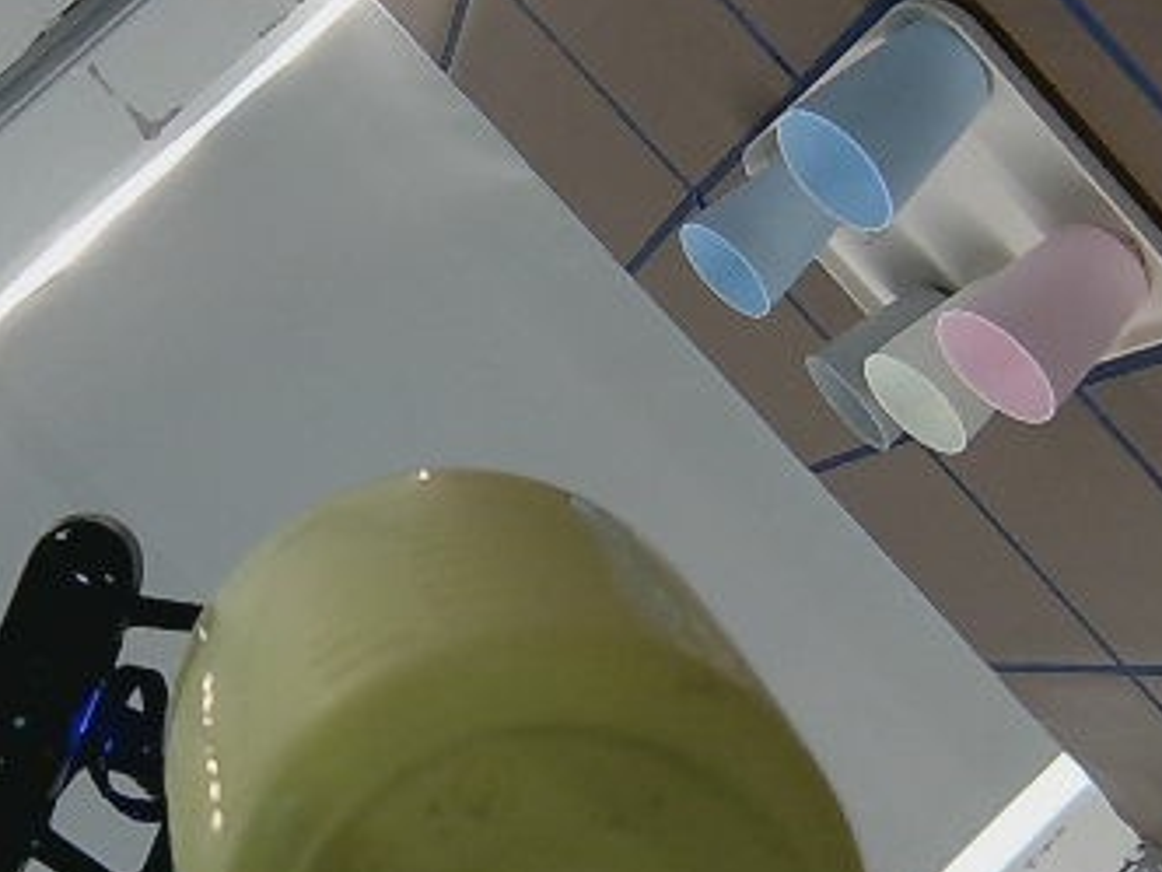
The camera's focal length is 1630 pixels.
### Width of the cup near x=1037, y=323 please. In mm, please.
65 mm, roughly.

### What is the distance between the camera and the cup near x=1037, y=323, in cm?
Around 80.4 cm.

